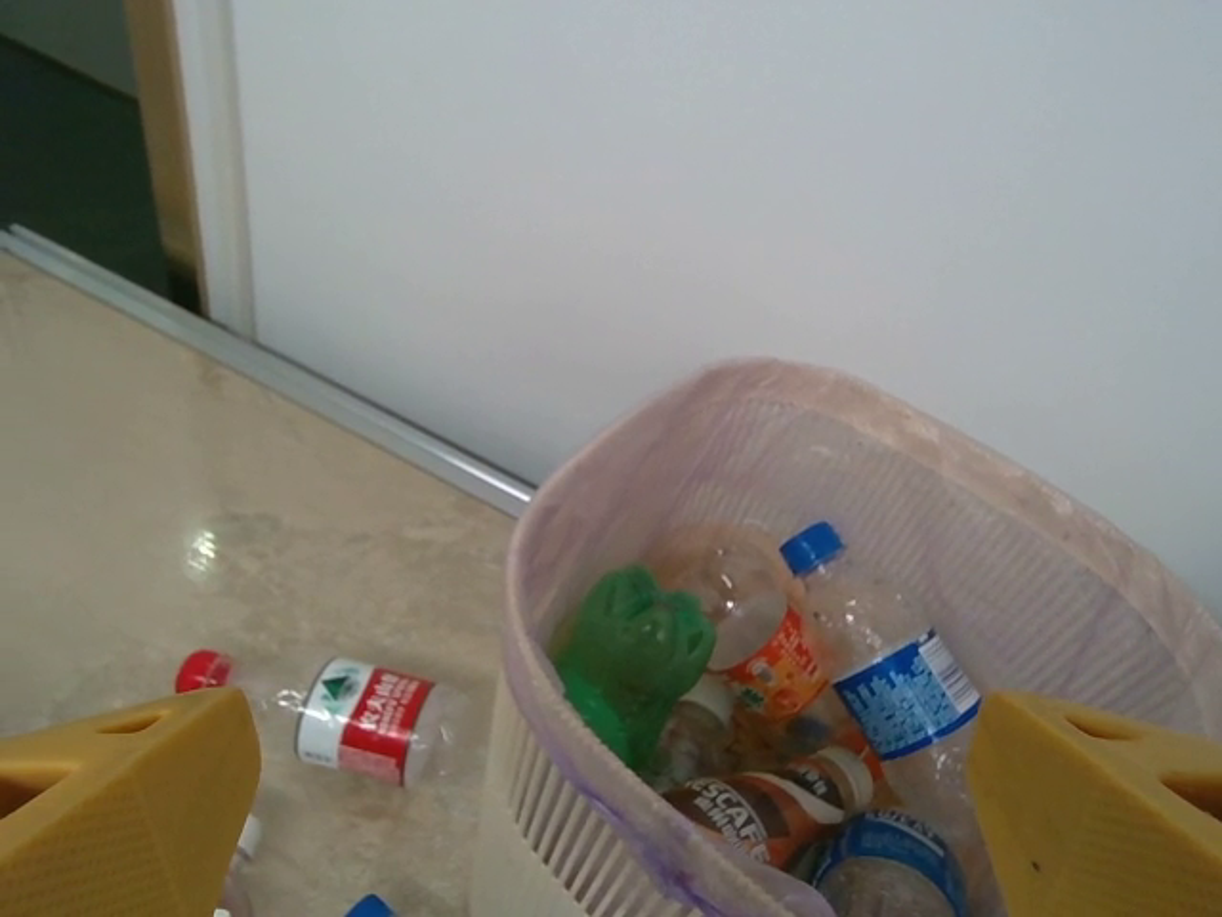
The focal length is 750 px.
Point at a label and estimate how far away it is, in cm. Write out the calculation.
Pixel: (909, 698)
Edge pixels: (862, 724), (961, 670)
Apparent size = √((961 - 862)² + (724 - 670)²) = 113 px
Physical size ≈ 5.3 cm
Depth = focal length × physical size / apparent size = 750 × 5.3 / 113 = 35.2 cm
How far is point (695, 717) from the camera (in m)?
0.405
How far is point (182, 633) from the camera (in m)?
0.506
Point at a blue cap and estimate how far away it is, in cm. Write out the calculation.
Pixel: (816, 543)
Edge pixels: (786, 563), (836, 533)
Apparent size = √((836 - 786)² + (563 - 533)²) = 58 px
Physical size ≈ 3.0 cm
Depth = focal length × physical size / apparent size = 750 × 3.0 / 58 = 38.8 cm
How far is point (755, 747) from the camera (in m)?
0.407
